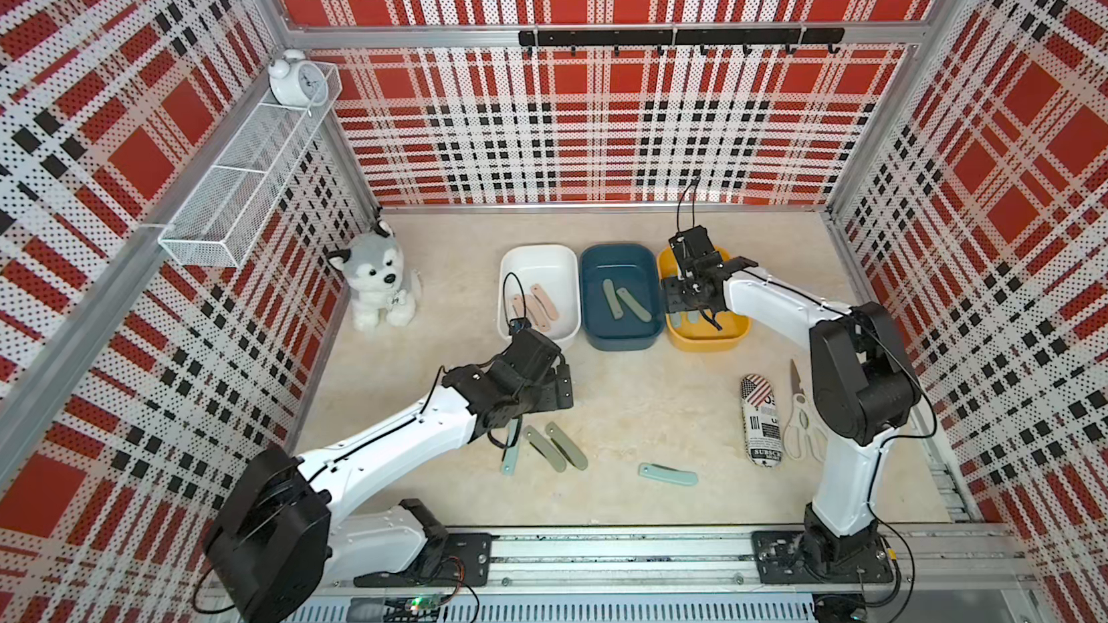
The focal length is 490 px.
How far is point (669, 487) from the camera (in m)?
0.826
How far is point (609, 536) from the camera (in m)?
0.779
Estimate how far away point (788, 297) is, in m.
0.611
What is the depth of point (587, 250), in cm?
106.2
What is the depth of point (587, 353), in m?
0.990
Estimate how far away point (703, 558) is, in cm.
76.3
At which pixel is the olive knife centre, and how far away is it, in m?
(608, 287), 1.076 m
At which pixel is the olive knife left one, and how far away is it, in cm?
(554, 457), 85.2 cm
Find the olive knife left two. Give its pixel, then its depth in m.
(579, 460), 0.845 m
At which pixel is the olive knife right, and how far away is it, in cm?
(644, 314), 103.0 cm
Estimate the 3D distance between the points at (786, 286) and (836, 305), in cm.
7.5
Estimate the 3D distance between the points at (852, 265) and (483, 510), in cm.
98.3
